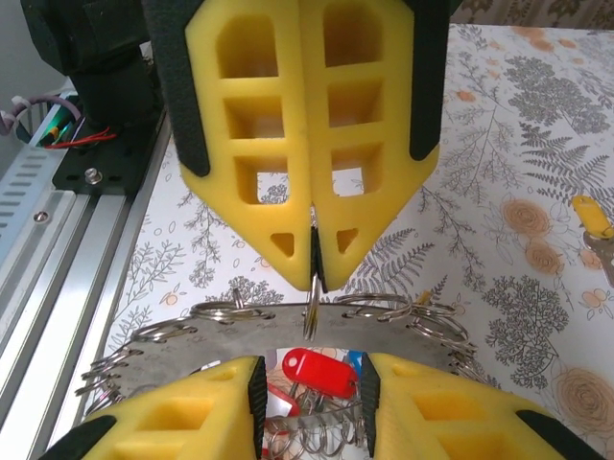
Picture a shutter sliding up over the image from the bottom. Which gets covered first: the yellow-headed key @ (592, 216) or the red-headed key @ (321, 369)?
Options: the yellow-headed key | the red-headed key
the red-headed key
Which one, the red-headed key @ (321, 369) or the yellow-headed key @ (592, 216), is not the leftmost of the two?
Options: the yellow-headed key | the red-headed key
the yellow-headed key
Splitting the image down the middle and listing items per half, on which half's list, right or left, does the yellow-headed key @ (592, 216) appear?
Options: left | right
right
